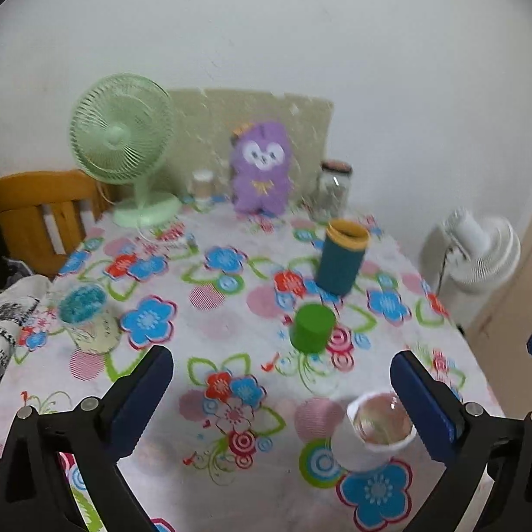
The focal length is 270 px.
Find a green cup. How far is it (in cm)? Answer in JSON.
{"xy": [314, 321], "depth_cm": 31.3}
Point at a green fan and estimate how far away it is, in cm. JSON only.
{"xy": [121, 125], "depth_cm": 34.8}
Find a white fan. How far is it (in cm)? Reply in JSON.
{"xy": [483, 260], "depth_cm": 63.9}
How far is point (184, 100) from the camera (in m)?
0.512
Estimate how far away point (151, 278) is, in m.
0.401
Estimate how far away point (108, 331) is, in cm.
26.8
